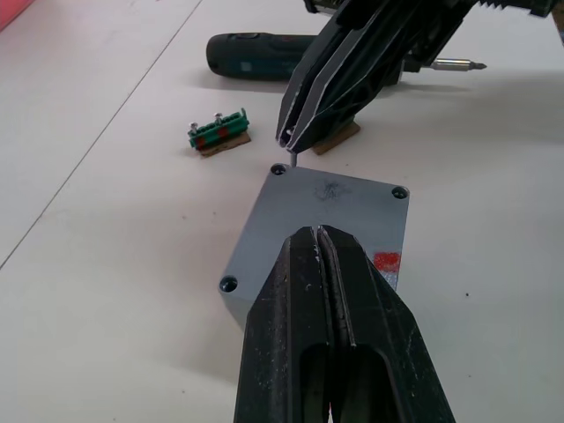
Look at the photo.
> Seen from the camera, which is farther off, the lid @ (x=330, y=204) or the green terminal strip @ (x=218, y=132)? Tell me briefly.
Looks like the green terminal strip.
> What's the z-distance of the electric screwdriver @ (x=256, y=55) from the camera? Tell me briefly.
0.306m from the camera.
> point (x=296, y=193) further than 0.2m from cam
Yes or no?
no
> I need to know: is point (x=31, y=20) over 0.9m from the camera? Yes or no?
no
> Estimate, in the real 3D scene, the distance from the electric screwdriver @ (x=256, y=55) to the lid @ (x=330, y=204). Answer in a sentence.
They're about 0.200m apart.
